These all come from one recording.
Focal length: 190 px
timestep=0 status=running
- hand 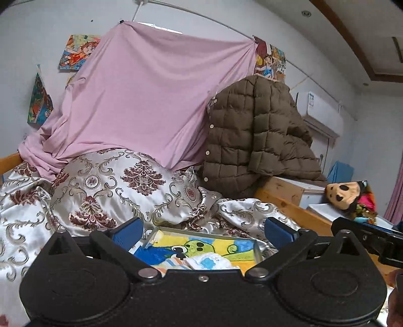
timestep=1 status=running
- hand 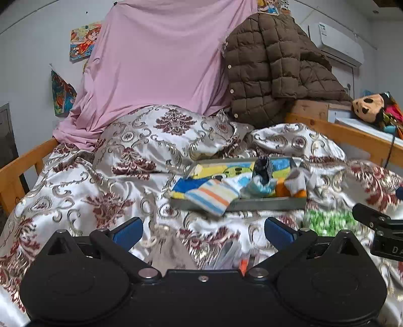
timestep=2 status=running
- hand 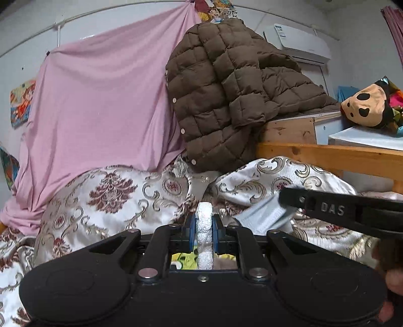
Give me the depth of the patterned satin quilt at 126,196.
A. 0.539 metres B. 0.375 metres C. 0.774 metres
A. 0.539 metres
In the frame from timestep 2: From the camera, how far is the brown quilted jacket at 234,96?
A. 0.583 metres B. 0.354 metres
A. 0.583 metres
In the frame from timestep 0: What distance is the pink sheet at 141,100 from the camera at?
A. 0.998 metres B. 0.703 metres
A. 0.998 metres
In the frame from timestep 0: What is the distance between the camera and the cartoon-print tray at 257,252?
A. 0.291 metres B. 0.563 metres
B. 0.563 metres
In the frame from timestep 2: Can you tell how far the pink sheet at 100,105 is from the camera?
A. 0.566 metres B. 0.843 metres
B. 0.843 metres
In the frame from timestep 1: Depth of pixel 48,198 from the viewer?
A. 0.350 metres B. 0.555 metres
A. 0.350 metres
